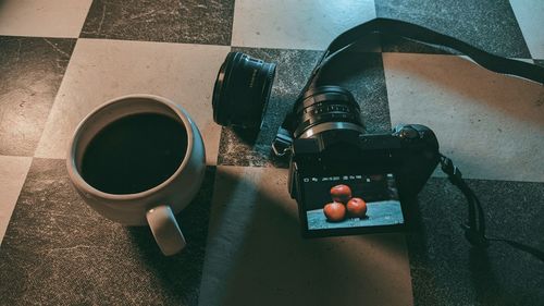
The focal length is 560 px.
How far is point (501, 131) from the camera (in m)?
0.541
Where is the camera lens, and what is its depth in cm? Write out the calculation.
Pixel: (242, 90)
Endpoints: (233, 125), (250, 57)
Apparent span = sqrt((250 - 233)^2 + (125 - 57)^2) = 70 px
Actual span ≈ 6.1 cm
Distance from the camera = focal length * actual span / apparent span = 560 * 6.1 / 70 = 48.8 cm
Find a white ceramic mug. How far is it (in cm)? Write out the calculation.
Pixel: (150, 198)
Endpoints: (107, 102), (181, 248)
Apparent span = sqrt((181 - 107)^2 + (248 - 102)^2) = 164 px
Actual span ≈ 11.8 cm
Distance from the camera = focal length * actual span / apparent span = 560 * 11.8 / 164 = 40.3 cm
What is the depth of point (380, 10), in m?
0.621
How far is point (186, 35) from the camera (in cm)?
59.7
